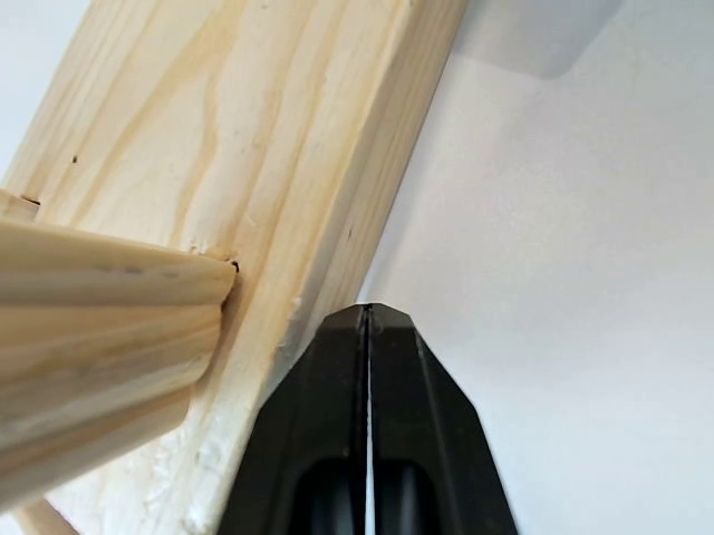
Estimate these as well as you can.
3D dist the point at column 166, row 23 to the bar @ column 257, row 134: 2.9 in
range to the bar @ column 257, row 134: 4.0 in
depth of the point at column 346, row 188: 3.5 in
the point at column 166, row 23 observed depth: 5.1 in
est. distance the point at column 382, row 379 to the point at column 346, row 188: 2.0 in
the point at column 306, row 237 depth from viewpoint: 3.4 in
